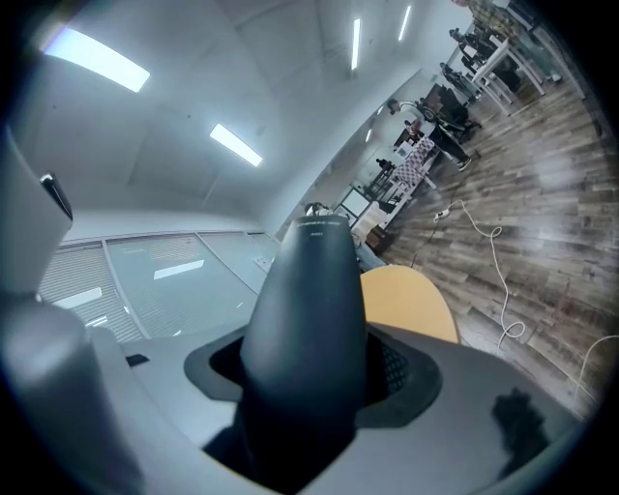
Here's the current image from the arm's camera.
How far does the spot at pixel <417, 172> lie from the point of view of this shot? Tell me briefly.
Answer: The spot at pixel <417, 172> appears at a camera distance of 206.6 cm.
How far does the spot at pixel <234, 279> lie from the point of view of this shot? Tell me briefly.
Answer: The spot at pixel <234, 279> appears at a camera distance of 147.5 cm.
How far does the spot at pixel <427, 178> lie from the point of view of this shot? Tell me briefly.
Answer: The spot at pixel <427, 178> appears at a camera distance of 203.2 cm.
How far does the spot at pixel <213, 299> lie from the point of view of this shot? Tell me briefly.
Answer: The spot at pixel <213, 299> appears at a camera distance of 108.6 cm.
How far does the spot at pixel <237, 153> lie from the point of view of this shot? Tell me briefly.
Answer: The spot at pixel <237, 153> appears at a camera distance of 178.5 cm.
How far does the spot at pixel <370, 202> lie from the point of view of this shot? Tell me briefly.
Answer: The spot at pixel <370, 202> appears at a camera distance of 239.3 cm.
